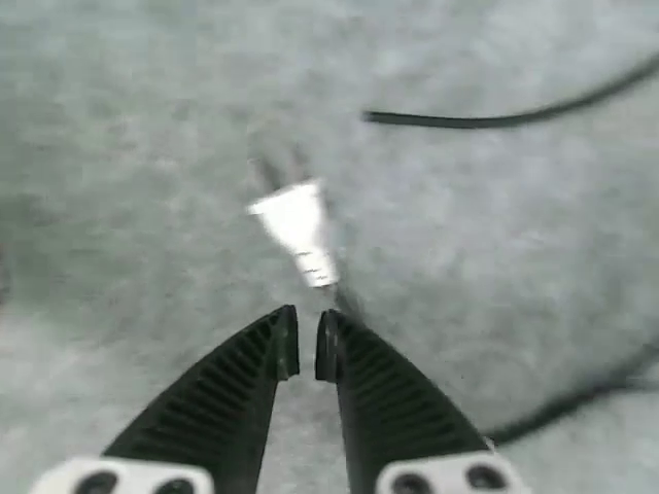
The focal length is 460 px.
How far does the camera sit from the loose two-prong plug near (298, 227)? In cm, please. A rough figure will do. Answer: Its depth is about 17 centimeters.
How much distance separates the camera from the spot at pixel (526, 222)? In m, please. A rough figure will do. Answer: I'd say 0.17 meters.
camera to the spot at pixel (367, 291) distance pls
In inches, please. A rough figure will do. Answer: Its depth is about 7 inches.
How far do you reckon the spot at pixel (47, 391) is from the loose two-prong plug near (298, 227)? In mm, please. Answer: Looks like 151 millimeters.
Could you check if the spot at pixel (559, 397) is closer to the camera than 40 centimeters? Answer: yes
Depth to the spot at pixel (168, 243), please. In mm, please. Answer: Estimated at 182 millimeters.
